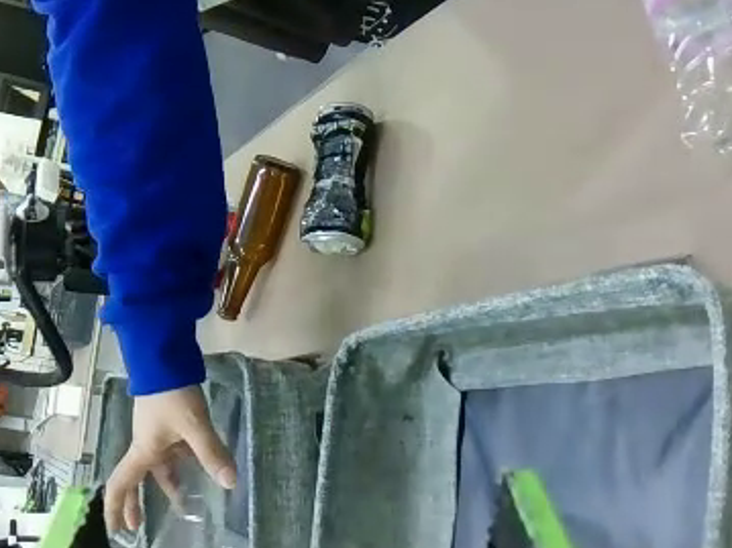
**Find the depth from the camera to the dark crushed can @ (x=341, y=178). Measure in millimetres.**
~645 millimetres

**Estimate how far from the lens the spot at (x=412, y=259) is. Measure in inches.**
~23 inches

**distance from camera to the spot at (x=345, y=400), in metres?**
~0.48 metres

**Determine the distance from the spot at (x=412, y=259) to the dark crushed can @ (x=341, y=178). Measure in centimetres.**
~11 centimetres

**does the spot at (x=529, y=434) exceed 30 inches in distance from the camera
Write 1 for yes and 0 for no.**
0

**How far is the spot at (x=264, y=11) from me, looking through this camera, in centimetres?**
~133 centimetres

